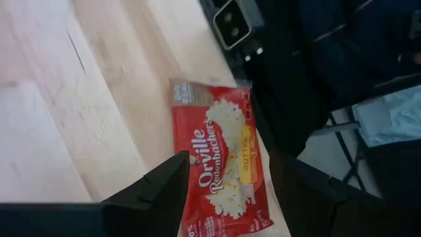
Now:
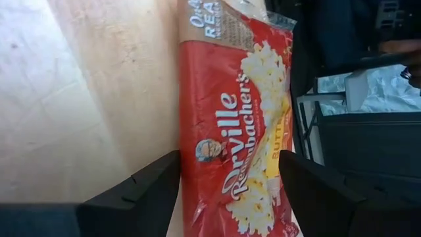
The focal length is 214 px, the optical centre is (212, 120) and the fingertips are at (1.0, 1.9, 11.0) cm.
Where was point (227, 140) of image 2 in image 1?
[199, 155]
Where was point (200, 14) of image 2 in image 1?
[180, 93]
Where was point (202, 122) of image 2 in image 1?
[184, 146]
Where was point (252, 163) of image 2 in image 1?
[225, 172]
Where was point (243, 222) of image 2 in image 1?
[218, 207]
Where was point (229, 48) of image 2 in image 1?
[197, 107]
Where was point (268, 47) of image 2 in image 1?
[225, 101]
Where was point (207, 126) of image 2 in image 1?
[187, 147]
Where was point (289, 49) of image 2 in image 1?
[246, 98]
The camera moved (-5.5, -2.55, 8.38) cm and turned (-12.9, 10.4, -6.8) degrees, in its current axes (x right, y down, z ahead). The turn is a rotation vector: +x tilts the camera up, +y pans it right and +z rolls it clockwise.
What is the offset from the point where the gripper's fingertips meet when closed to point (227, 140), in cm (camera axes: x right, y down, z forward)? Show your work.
Match in image 1: (199, 155)
Lens distortion: small
Without the rotation = (199, 155) rotated by (12.9, -10.4, 6.8) degrees = (158, 103)
Shift in x = 158 - 227 = -69 px
Pixels from centre = 158 - 212 = -54 px
Depth = (focal length * move right - pixels from centre * move ahead) / shift = (214 * (-5.5) - (-54) * 8.38) / (-69) = (-1177 - (-452.52)) / (-69) = -724.48 / (-69) = 10.5 cm
Right of the camera = (x - centre x) * depth / focal length = (227 - 212) * 10.5 / 214 = 0.7 cm
Down from the camera = (y - centre y) * depth / focal length = (140 - 120) * 10.5 / 214 = 1.0 cm
From the fingertips = (right, down, depth) - fingertips = (0.7, 1.0, 10.5) - (1.0, 1.9, 11.0) = (-0.3, -0.9, -0.5) cm
Between the fingers? maybe
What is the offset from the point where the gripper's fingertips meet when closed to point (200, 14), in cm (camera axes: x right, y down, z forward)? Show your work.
Match in image 1: (180, 93)
Lens distortion: small
Without the rotation = (180, 93) rotated by (12.9, -10.4, 6.8) degrees = (142, 33)
Shift in x = 142 - 200 = -58 px
Pixels from centre = 142 - 212 = -70 px
Depth = (focal length * move right - pixels from centre * move ahead) / shift = (214 * (-5.5) - (-70) * 8.38) / (-58) = (-1177 - (-586.6)) / (-58) = -590.4 / (-58) = 10.2 cm
Right of the camera = (x - centre x) * depth / focal length = (200 - 212) * 10.2 / 214 = -0.6 cm
Down from the camera = (y - centre y) * depth / focal length = (14 - 120) * 10.2 / 214 = -5.1 cm
From the fingertips = (right, down, depth) - fingertips = (-0.6, -5.1, 10.2) - (1.0, 1.9, 11.0) = (-1.6, -7.0, -0.8) cm
Between the fingers? no
